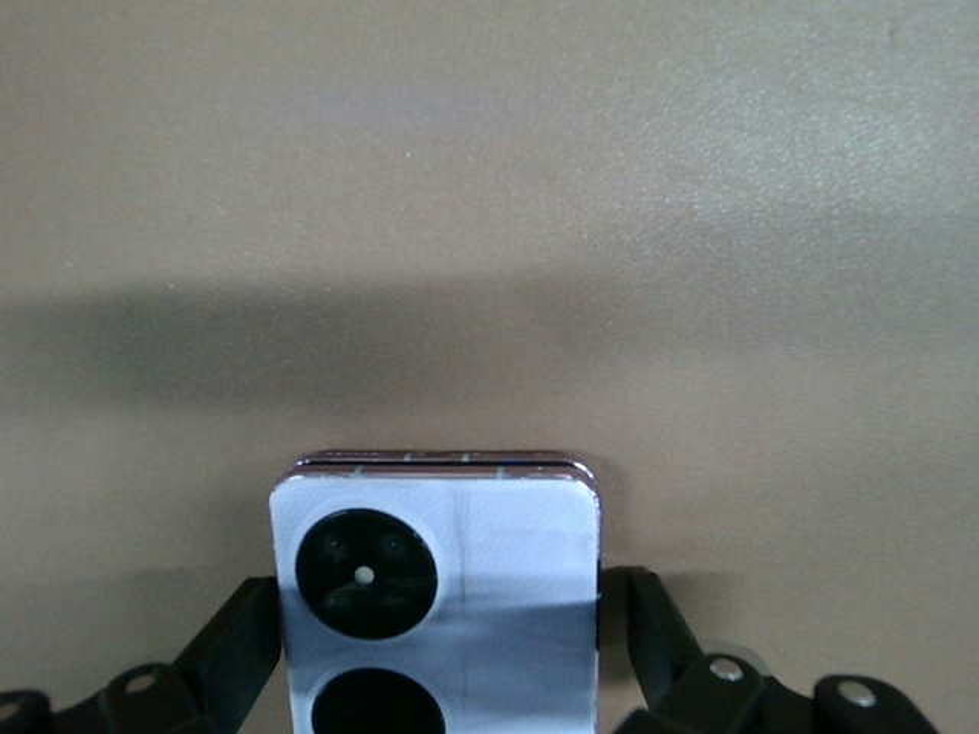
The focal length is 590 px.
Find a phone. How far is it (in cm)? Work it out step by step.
Pixel: (439, 572)
Endpoints: (280, 592), (597, 592)
Size in the image = 597 - 280 = 317 px
Real size ~ 7.1 cm
Depth = focal length * real size / size in the image = 590 * 7.1 / 317 = 13.2 cm
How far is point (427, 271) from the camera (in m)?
0.135
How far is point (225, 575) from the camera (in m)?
0.153
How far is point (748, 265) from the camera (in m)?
0.130
